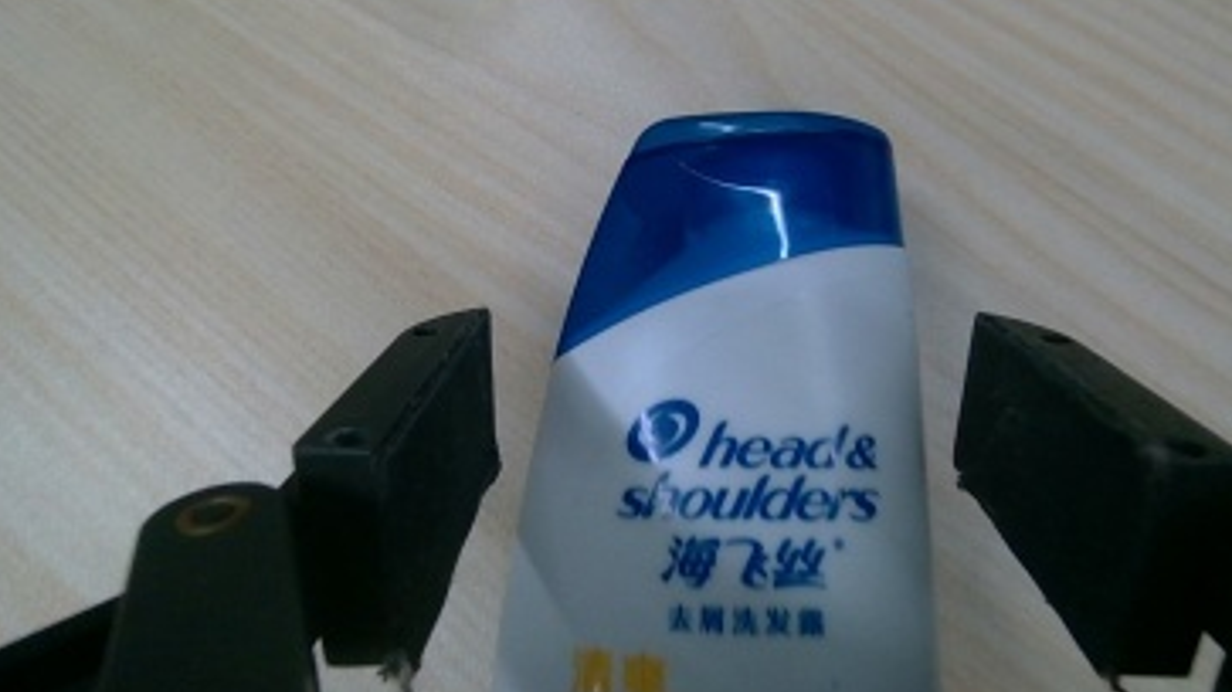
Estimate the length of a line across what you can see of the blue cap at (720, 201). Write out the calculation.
Real span ≈ 4.6 cm
Edge pixels: (593, 244), (886, 147)
Span in pixels = √((886 − 593)² + (244 − 147)²) = 309 px
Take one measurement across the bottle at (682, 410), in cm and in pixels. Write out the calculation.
Real span ≈ 5.1 cm
Edge pixels: (544, 410), (918, 410)
Span in pixels = 918 − 544 = 374 px
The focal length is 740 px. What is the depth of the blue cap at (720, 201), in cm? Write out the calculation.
Distance = focal length × real span / span in pixels = 740 × 4.6 / 309 = 11.0 cm
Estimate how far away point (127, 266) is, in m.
0.139
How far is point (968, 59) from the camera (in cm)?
15.1
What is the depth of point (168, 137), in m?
0.146
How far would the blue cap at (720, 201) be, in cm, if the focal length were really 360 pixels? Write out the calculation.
Distance = focal length × real span / span in pixels = 360 × 4.6 / 309 = 5.4 cm
